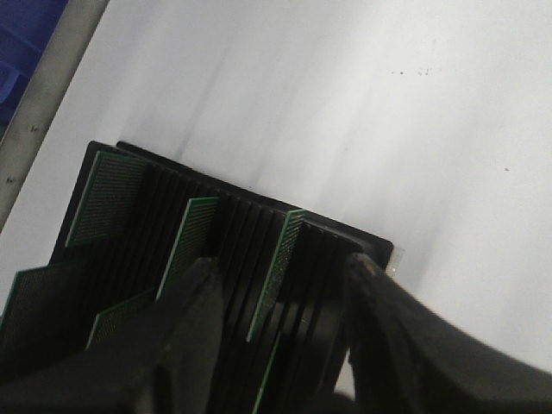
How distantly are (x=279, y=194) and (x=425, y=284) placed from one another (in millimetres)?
118

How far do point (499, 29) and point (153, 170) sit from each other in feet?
0.85

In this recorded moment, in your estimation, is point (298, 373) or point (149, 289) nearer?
point (298, 373)

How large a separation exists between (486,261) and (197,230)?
170 mm

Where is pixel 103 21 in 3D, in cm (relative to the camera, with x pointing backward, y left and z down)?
(-46.2, 18.8, -18.0)

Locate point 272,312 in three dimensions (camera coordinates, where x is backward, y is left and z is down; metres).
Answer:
(-0.258, 0.002, 0.076)

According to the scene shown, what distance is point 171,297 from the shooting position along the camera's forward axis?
0.10 metres

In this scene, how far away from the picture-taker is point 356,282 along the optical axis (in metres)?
0.11

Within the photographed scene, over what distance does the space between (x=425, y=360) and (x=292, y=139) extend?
260mm

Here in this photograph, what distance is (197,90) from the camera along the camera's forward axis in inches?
14.82

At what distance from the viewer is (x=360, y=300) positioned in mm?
106

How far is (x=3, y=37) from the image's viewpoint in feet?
1.30

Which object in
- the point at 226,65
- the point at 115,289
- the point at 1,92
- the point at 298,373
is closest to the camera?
the point at 298,373

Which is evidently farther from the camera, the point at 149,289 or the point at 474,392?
the point at 149,289

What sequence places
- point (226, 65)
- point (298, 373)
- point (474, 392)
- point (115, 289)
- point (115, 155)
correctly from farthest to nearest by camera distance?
point (226, 65) → point (115, 289) → point (115, 155) → point (298, 373) → point (474, 392)

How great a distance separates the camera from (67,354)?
31.0 cm

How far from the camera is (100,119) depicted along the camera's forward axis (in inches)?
16.62

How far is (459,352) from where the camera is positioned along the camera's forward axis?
0.236ft

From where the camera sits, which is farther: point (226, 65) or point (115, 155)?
point (226, 65)

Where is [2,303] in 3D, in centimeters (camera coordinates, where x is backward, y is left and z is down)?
(-41.2, 26.6, 11.2)

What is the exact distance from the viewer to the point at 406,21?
0.31 metres

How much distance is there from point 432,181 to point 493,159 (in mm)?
37

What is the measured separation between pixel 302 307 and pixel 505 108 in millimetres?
173
